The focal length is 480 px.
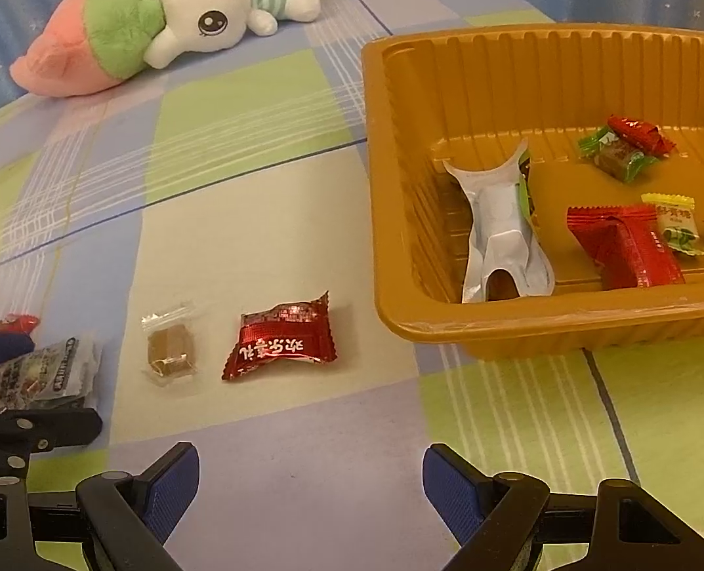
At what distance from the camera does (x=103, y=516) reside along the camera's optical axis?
0.068 metres

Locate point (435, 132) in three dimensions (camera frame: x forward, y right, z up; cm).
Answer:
(28.9, 5.2, 9.4)

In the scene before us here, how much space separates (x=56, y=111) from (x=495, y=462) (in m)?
0.586

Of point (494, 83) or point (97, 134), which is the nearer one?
point (494, 83)

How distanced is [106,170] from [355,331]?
0.876 feet

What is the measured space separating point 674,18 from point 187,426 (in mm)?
1108

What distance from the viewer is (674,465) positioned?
0.491 ft

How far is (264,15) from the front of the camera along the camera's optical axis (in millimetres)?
454

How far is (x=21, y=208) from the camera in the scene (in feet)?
1.171

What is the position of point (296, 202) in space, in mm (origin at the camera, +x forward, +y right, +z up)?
(280, -31, 48)

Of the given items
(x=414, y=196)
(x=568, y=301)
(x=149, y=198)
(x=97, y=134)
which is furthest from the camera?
(x=97, y=134)

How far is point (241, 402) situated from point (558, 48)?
0.864 feet

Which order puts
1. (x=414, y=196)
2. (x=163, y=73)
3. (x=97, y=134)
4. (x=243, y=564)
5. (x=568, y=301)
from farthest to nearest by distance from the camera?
(x=163, y=73), (x=97, y=134), (x=414, y=196), (x=243, y=564), (x=568, y=301)

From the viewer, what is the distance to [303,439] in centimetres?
18.8

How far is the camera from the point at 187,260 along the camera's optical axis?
267mm

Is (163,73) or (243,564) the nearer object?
(243,564)

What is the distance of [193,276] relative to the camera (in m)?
0.258

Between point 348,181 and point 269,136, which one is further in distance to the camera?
point 269,136

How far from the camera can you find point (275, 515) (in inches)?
6.65

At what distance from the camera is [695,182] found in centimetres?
23.7

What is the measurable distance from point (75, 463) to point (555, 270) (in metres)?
0.245

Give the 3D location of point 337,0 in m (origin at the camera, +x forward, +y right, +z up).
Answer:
(0.508, -0.010, 0.336)

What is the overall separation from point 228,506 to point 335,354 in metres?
0.079
